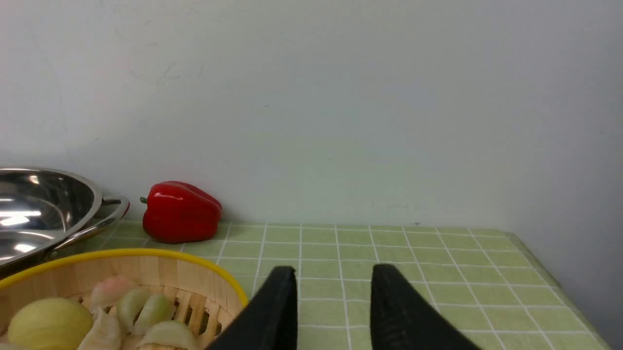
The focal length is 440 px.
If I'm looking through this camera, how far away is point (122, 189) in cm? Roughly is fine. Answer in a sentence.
Measured from the camera, point (122, 189) is 59 cm away.
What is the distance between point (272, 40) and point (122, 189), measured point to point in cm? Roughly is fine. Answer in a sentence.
The direct distance between point (272, 40) and point (122, 189) works out to 28 cm.
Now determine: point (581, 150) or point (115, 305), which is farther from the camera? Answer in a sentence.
Between point (581, 150) and point (115, 305), the greater distance from the camera belongs to point (581, 150).
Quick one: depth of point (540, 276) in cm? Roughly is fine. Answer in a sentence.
The range from the camera to point (540, 276) is 52 cm.
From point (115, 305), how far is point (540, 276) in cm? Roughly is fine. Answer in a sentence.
The Euclidean distance from point (115, 305) to point (540, 276) measures 46 cm.
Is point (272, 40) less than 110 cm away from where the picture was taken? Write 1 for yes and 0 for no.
1
